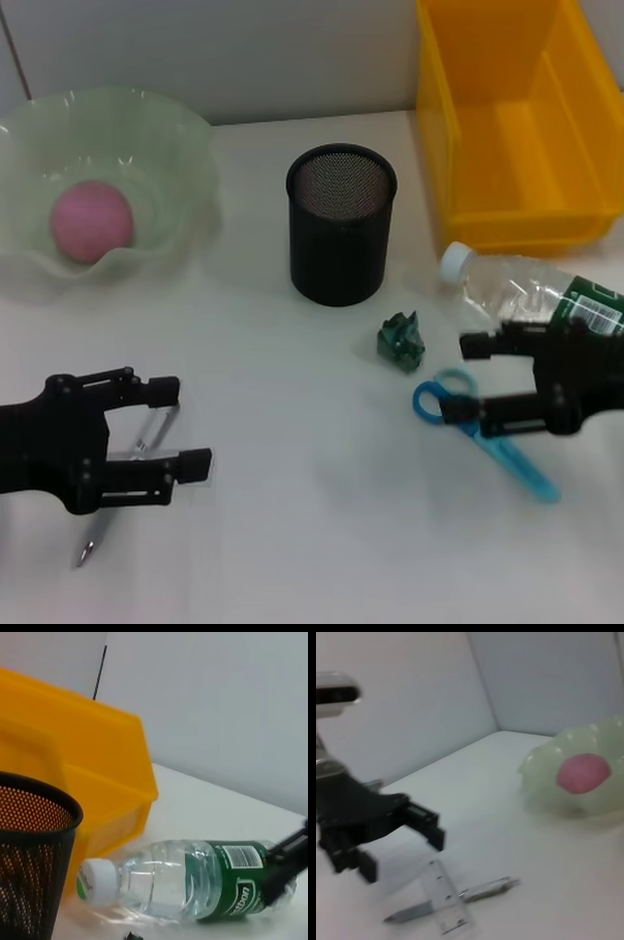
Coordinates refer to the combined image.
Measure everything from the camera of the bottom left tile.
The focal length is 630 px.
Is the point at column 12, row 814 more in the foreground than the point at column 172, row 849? Yes
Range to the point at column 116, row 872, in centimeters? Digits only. 43.0
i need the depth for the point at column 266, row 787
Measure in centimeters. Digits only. 86.9
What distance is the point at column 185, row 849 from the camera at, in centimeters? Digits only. 45.4
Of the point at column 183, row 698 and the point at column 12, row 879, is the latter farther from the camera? No
